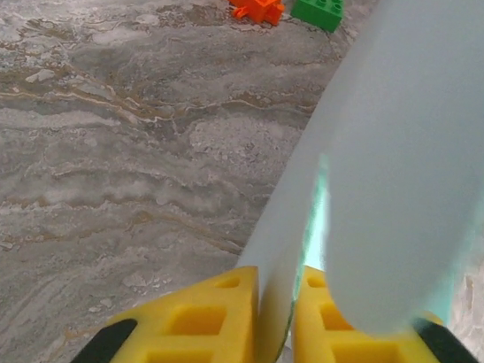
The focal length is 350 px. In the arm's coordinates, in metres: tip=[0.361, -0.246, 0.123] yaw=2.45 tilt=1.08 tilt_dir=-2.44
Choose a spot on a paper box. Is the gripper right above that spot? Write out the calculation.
Paper box: at (422, 121)
Going straight down, the gripper lands at: (272, 285)
Offset right in the image: about 0.007 m
Offset up in the image: about 0.014 m
Image right, in the arm's axes = (cos(yaw), sin(yaw)) = (cos(2.45), sin(2.45)) = (-0.770, 0.638)
Image up, in the arm's axes = (-sin(yaw), cos(yaw)) = (-0.638, -0.770)
Move = offset right * image right + offset up * image up = 0.007 * (-0.770, 0.638) + 0.014 * (-0.638, -0.770) = (-0.014, -0.006) m
Target = tip + move = (0.361, -0.246) + (-0.014, -0.006) = (0.347, -0.252) m
Length of the move = sqrt((-0.014)^2 + (-0.006)^2) = 0.015 m
Lined up (within 0.02 m)? 0.015 < 0.02, so yes
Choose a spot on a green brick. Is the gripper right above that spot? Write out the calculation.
Green brick: at (317, 6)
Going straight down, the gripper lands at: (272, 285)
Offset right in the image: about 0.071 m
Offset up in the image: about 0.280 m
Image right, in the arm's axes = (cos(yaw), sin(yaw)) = (cos(2.45), sin(2.45)) = (-0.770, 0.638)
Image up, in the arm's axes = (-sin(yaw), cos(yaw)) = (-0.638, -0.770)
Move = offset right * image right + offset up * image up = 0.071 * (-0.770, 0.638) + 0.280 * (-0.638, -0.770) = (-0.233, -0.170) m
Target = tip + move = (0.361, -0.246) + (-0.233, -0.170) = (0.128, -0.416) m
Length of the move = sqrt((-0.233)^2 + (-0.170)^2) = 0.288 m
Lined up (within 0.02 m)? 0.288 >= 0.02, so no
